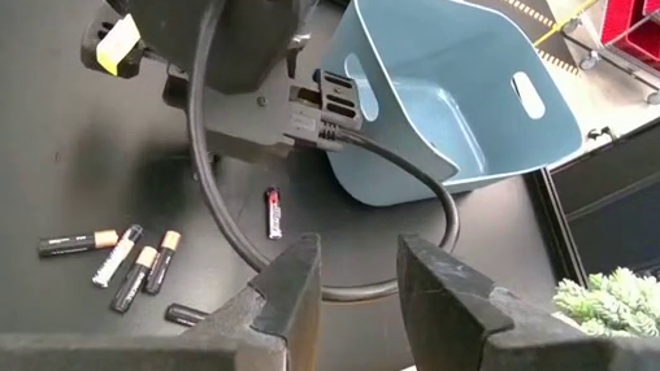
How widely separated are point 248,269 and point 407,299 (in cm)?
23.9

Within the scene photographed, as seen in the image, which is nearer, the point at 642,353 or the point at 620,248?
the point at 642,353

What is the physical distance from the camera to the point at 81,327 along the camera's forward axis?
24.3 cm

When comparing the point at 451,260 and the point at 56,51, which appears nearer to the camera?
the point at 451,260

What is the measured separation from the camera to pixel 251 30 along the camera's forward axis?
0.147 meters

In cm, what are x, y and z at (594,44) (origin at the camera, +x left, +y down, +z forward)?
(-235.5, -125.9, 380.4)

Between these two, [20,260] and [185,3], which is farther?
[20,260]

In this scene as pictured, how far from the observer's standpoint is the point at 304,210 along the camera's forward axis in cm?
36.8

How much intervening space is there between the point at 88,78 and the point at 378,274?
28.8cm

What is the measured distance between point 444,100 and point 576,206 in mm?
1063

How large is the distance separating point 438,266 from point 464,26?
49.9 centimetres

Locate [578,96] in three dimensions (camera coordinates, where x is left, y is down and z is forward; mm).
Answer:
(-1923, -690, 3307)

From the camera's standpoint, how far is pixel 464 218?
0.486 m

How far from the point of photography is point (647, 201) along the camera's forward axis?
1268 mm

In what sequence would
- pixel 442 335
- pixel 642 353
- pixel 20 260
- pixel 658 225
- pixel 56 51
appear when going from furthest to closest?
pixel 658 225, pixel 56 51, pixel 20 260, pixel 442 335, pixel 642 353

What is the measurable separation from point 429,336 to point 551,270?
525 mm

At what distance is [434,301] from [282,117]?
0.169 meters

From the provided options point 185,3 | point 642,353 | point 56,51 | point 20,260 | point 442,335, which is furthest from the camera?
point 56,51

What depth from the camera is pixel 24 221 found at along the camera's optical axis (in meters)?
0.250

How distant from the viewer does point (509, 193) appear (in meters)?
0.559

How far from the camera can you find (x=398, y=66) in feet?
1.703

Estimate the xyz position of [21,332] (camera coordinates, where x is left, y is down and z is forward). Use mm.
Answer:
(171, 82, 227)

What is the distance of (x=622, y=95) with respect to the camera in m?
3.837
